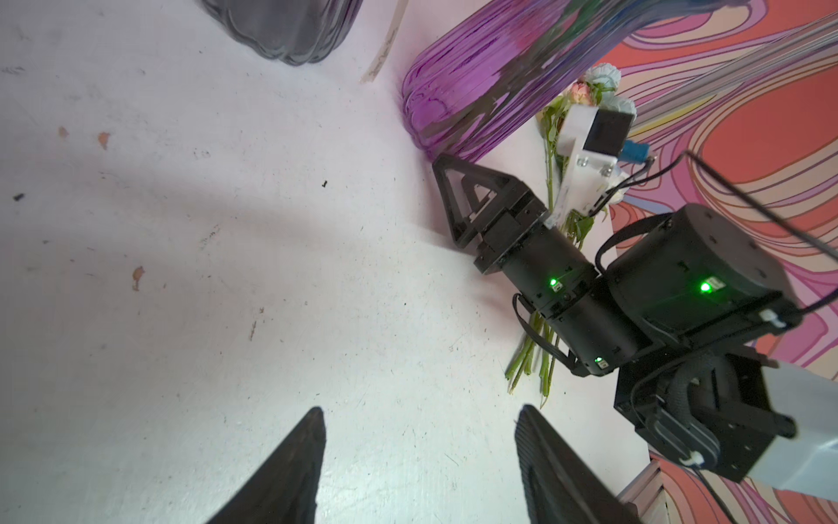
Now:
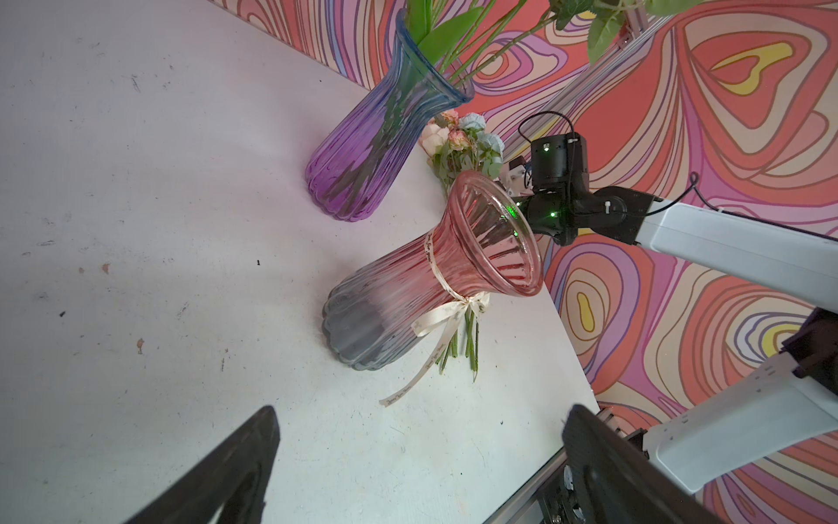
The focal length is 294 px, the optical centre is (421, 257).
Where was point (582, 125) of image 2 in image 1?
[738, 119]
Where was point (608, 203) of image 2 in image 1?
moved
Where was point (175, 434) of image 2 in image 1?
[168, 426]
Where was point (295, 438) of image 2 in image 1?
[331, 454]
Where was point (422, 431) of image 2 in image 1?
[478, 464]
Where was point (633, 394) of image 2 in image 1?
hidden
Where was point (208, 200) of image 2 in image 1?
[272, 79]
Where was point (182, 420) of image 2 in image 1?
[181, 406]
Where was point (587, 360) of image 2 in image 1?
hidden
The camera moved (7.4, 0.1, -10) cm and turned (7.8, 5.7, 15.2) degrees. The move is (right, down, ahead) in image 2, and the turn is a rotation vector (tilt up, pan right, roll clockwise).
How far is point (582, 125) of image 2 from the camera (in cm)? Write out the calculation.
In image 1: (738, 119)
Lens distortion: small, but non-square pixels can throw off triangulation
Depth ≈ 80.2 cm
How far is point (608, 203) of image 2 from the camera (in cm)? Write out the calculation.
In image 1: it moved, so can't triangulate
Depth ≈ 35.4 cm
